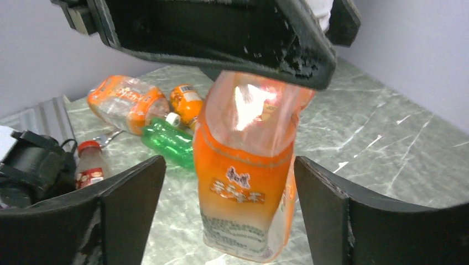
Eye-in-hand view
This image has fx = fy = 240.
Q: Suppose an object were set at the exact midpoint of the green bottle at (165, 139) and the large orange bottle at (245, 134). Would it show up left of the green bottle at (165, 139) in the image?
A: No.
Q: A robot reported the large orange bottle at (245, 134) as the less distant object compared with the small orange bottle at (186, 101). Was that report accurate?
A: Yes.
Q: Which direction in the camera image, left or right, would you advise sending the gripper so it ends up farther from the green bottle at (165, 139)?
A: Right.
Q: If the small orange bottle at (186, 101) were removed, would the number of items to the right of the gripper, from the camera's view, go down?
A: No.
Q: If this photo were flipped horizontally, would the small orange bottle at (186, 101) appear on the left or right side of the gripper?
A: Right.
